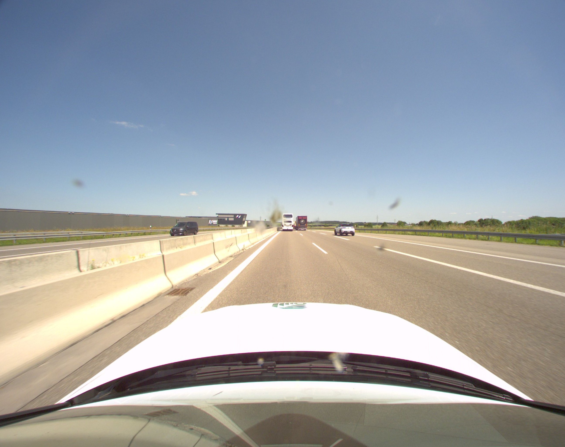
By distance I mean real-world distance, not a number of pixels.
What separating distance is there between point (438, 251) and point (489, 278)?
18.8 feet

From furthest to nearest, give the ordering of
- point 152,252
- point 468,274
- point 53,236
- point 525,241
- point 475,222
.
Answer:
point 475,222
point 53,236
point 525,241
point 152,252
point 468,274

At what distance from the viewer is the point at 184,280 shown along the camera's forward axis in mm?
5721

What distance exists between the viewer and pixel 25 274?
428 cm

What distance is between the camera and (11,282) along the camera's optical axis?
405cm

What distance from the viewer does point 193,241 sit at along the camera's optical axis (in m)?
12.4

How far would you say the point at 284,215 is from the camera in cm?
4702

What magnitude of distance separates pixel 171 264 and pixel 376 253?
896 centimetres

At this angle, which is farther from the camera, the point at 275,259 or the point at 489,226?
the point at 489,226

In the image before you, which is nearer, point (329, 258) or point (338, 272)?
point (338, 272)

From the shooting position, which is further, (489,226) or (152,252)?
(489,226)

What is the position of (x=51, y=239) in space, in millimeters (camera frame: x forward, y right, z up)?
(21513, -23899, -1774)

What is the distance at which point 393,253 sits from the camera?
34.8ft

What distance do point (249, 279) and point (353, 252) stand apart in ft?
22.5

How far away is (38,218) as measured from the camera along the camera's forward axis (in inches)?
2178

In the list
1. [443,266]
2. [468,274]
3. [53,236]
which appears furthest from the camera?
[53,236]

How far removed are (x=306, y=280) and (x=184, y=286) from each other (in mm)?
3082

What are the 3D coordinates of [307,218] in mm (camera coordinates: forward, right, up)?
(56540, 5636, 884)

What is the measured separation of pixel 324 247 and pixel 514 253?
9.11 meters

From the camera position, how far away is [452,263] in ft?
25.9

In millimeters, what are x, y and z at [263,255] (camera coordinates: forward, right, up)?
(10341, -1115, -1586)

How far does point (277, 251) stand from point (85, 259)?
313 inches

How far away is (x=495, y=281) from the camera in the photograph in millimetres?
5373
